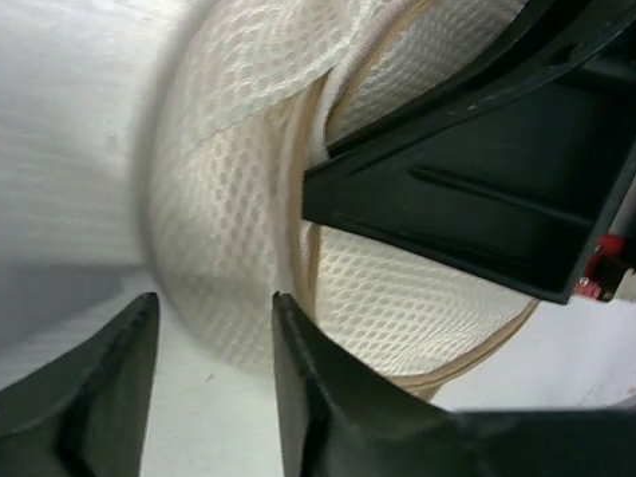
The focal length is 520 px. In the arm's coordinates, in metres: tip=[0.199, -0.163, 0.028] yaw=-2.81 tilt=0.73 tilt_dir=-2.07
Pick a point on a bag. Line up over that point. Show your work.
Bag: pixel (243, 200)
Going straight down, the gripper lands at: (192, 279)
Offset right in the picture ~ 0.014 m
Offset up in the picture ~ 0.025 m
Picture right, in the arm's axes = (cos(yaw), sin(yaw)) = (cos(-2.81), sin(-2.81)) = (-0.946, -0.326)
Picture up, in the arm's axes = (-sin(yaw), cos(yaw)) = (0.326, -0.946)
Move = offset right * picture right + offset up * picture up = 0.014 * (-0.946, -0.326) + 0.025 * (0.326, -0.946) = (-0.005, -0.028) m
New position = tip + move = (0.199, -0.163) + (-0.005, -0.028) = (0.194, -0.191) m
Distance to move = sqrt((-0.005)**2 + (-0.028)**2) = 0.028 m
Lined up before the move (within 0.02 m)? 0.028 >= 0.02, so no
